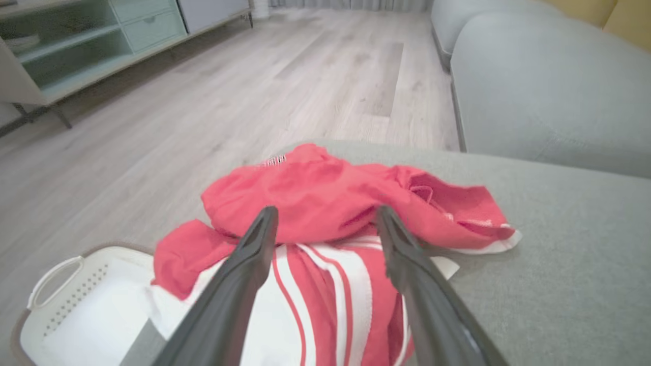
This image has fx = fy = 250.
### Estimate how far from the lens the white basket at <66, 295> is. Report lengths in cm. No need to be exact. Leave out the unit.
48

### Which is the closer of the two, the spot at <575, 20> or the spot at <301, 242>?
spot at <301, 242>

### I'd like the distance from the camera to the spot at <128, 140>. Report lengths in cm. No need to be exact. Leave out the unit.
108

### Along the viewing direction, how far away is the spot at <105, 87>? Report lengths in cm. No need to be exact. Leave out the unit.
151

### How far is it from the spot at <301, 242> over to the white basket at <66, 295>? Report lengths in cm. No need to be exact. Leave out the unit.
63

### Tell me the distance from the camera to the spot at <297, 83>. Report lengths in cm. No need to be exact. Leave out the unit.
144

### So how far away from us is the spot at <102, 147> in this picture? Report lengths in cm. No need to be exact. Leave out the unit.
105

### How far off is the spot at <366, 199> from whoever took this picture? Report lengths in cm. No need to be exact. Leave out the unit.
18

